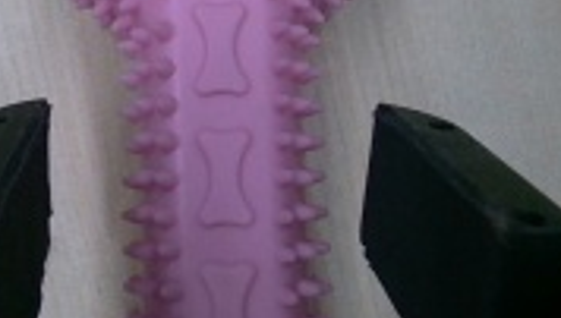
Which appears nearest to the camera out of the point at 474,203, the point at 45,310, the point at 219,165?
the point at 474,203

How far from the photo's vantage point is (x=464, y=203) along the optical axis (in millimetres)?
79

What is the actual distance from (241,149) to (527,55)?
0.224ft

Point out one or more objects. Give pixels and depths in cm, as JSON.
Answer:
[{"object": "toy", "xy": [215, 196], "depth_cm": 11.0}]

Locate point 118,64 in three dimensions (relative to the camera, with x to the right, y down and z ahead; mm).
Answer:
(-33, -19, 136)

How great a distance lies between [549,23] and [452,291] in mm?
85

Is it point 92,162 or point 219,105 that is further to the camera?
point 92,162

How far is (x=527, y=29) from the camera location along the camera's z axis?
0.484 ft

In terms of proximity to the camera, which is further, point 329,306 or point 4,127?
point 329,306

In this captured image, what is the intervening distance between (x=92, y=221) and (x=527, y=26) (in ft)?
0.313

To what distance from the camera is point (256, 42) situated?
115 mm

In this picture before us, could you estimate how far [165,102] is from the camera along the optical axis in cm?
11.0

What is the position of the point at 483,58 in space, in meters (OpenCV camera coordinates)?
(0.039, -0.021, 0.146)

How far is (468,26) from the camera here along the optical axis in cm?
14.6

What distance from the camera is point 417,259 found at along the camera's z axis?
0.294 feet

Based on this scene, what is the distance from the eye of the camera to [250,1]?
4.54 inches

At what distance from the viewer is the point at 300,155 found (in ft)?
0.385

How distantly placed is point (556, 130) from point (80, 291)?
0.099m
